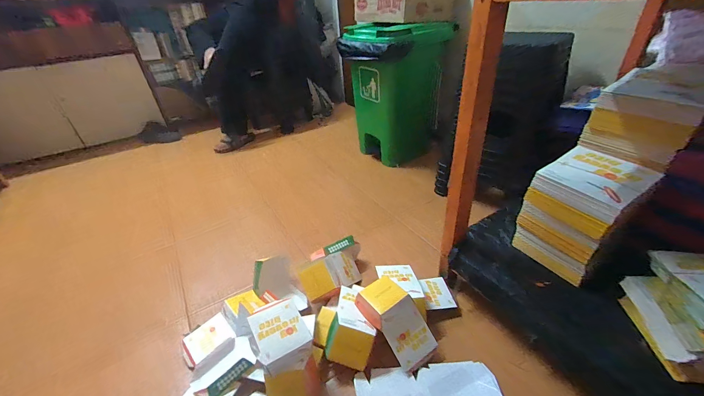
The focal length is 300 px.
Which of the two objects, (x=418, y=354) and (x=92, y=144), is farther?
(x=92, y=144)

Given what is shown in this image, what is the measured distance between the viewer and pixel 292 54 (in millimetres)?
2013

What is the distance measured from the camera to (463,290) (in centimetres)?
83.8

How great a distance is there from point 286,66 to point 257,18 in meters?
0.314

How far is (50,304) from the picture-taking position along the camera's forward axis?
98.0cm

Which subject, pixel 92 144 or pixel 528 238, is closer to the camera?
pixel 528 238

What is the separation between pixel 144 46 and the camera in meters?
1.978

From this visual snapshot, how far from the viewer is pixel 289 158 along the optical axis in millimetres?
1745

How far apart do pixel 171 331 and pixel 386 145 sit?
1.188m

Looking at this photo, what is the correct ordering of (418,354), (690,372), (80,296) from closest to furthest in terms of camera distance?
(690,372) → (418,354) → (80,296)

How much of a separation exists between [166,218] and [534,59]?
1.539m

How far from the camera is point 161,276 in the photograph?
1042mm

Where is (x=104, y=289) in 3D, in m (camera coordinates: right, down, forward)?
(-0.846, 0.313, 1.025)

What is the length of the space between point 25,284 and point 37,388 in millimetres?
468

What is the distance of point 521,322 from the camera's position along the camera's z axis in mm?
700

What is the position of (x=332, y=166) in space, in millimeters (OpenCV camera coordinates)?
(-104, -172, 1630)

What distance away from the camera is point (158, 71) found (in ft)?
6.896

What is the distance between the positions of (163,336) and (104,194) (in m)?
1.261

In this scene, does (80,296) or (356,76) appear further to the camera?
(356,76)

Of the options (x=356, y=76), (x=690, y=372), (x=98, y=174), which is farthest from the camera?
(x=98, y=174)

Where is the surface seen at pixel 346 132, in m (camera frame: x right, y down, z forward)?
(-0.033, -0.426, 1.944)

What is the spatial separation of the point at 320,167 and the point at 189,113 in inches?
54.70

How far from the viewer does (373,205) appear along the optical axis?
1.305 metres
